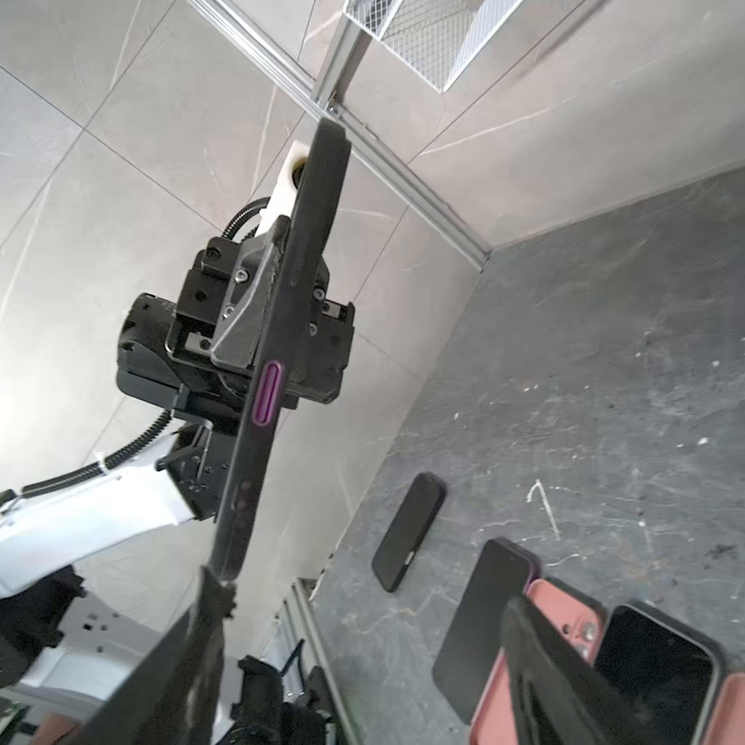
Which direction and how far sideways to align the fingertips with the phone at (280,341)? Left: 2.4cm.
Compute the depth of the phone at (280,341) in camera coordinates. 12.7cm.
In the wrist image, what vertical offset does the phone at (280,341) have from the end effector's pointing axis? Up: 3.8cm.
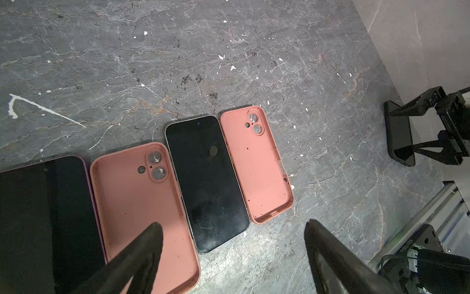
Which direction and how far sideways to align the fingertips with the bare black phone? Left: 3.3cm.
Compute the depth of the bare black phone in camera coordinates. 20.5cm.
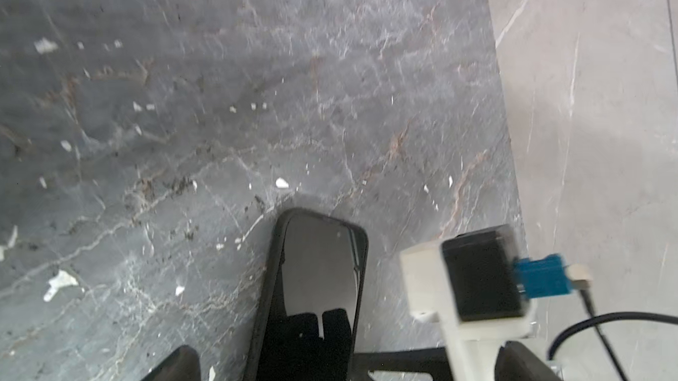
Which direction and how far sideways to align the fingertips with the phone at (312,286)? Left: 2.3cm.
Compute the depth of the phone in camera coordinates. 22.2cm.
